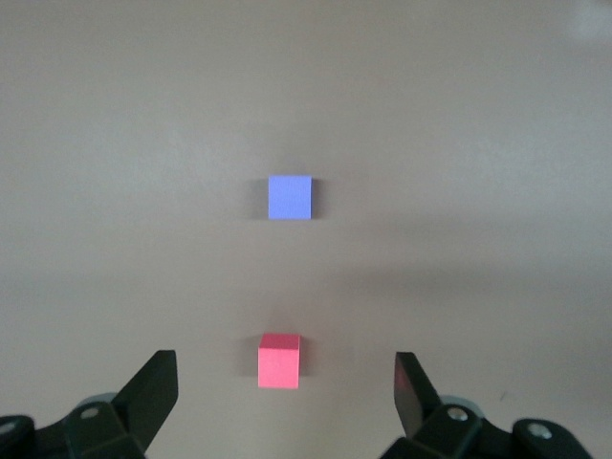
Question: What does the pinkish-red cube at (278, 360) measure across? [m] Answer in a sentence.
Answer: The breadth of the pinkish-red cube at (278, 360) is about 0.063 m.

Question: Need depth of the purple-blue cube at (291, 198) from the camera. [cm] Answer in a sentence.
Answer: The purple-blue cube at (291, 198) has a depth from the camera of 52.6 cm.

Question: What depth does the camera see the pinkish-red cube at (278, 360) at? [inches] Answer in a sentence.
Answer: The pinkish-red cube at (278, 360) appears at a camera distance of 22.0 in.

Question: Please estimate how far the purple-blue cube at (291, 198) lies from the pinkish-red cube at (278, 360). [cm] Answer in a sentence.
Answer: As the crow flies, the purple-blue cube at (291, 198) to the pinkish-red cube at (278, 360) is 24.5 cm.

